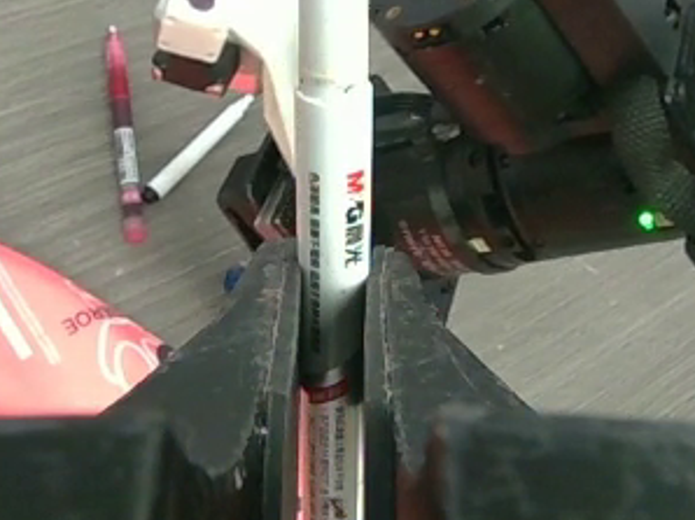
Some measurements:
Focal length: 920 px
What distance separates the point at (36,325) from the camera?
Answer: Roughly 0.395 metres
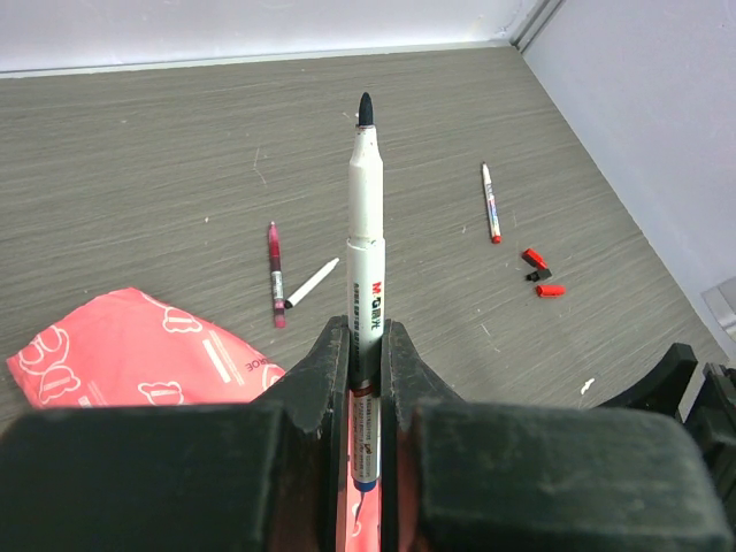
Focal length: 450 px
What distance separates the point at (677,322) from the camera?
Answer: Roughly 0.661 metres
